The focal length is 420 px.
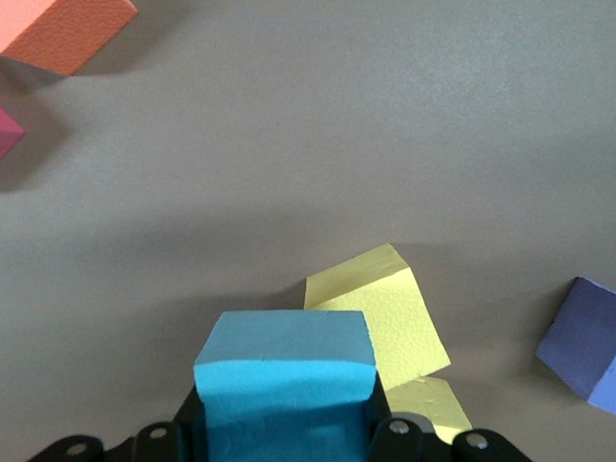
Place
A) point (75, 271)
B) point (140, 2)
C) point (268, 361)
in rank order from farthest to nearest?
1. point (75, 271)
2. point (140, 2)
3. point (268, 361)

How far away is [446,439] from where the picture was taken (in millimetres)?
235

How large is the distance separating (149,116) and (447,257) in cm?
21.2

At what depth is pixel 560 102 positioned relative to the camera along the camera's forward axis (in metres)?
0.258

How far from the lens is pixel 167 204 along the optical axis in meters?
0.276

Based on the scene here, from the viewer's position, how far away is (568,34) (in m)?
0.252

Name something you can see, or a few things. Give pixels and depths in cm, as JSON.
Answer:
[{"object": "light blue cube", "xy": [285, 390], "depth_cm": 13.1}]

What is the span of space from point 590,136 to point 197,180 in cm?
25.1

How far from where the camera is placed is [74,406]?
302mm

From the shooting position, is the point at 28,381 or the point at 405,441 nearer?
the point at 405,441

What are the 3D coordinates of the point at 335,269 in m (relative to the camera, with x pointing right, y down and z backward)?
(0.018, 0.025, -0.271)

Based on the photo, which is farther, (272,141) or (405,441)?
(272,141)

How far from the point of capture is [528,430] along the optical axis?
297mm

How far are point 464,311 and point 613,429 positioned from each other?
14.5 cm

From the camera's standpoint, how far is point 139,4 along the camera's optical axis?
0.844 feet

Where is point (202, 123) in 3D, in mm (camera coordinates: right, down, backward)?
(-66, -68, -267)

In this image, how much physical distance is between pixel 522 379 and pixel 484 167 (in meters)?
0.153

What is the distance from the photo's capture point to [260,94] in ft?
0.865
